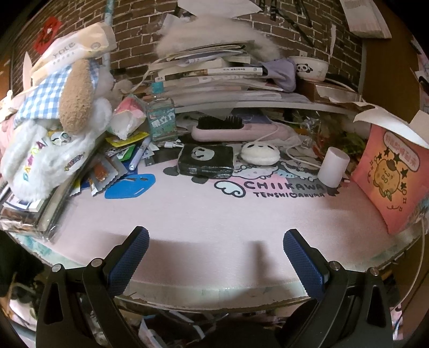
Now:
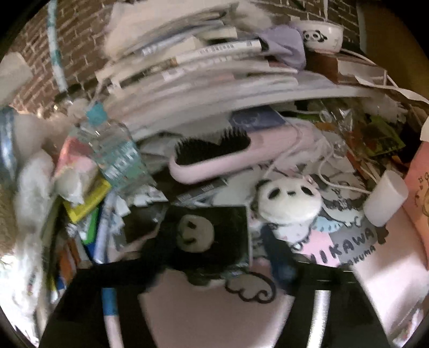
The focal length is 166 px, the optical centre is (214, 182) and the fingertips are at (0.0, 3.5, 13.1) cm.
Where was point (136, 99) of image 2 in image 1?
[176, 90]
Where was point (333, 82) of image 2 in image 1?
[309, 100]
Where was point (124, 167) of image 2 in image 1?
[164, 122]
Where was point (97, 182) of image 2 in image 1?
[136, 132]
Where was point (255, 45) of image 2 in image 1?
[259, 70]
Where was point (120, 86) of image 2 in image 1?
[164, 79]
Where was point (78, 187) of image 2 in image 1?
[127, 128]
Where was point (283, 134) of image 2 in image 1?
[266, 126]
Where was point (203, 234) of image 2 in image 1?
[208, 153]
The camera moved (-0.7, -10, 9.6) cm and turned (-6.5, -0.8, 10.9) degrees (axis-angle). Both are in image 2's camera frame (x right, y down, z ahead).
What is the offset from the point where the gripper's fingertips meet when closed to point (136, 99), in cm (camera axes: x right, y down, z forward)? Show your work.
Match in image 1: (176, 90)
Lens distortion: too large to triangulate
Depth by eye ~ 19.0 cm
Right of the camera ~ -10.8 cm
Down from the camera ~ -11.5 cm
From the fingertips = (right, down, depth) - fingertips = (-10.8, -11.5, 19.0) - (0.0, 3.5, 13.1) = (-10.8, -15.0, 5.9) cm
Is that point where the fingertips would close? no
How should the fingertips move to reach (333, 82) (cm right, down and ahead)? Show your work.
Match in image 1: (309, 100)
Lens distortion: too large to triangulate
Depth by eye ~ 17.2 cm
Right of the camera ~ 18.5 cm
Down from the camera ~ -15.6 cm
From the fingertips = (right, down, depth) - fingertips = (18.5, -15.6, 17.2) - (0.0, 3.5, 13.1) = (18.5, -19.1, 4.1) cm
Is that point where the fingertips would close? no
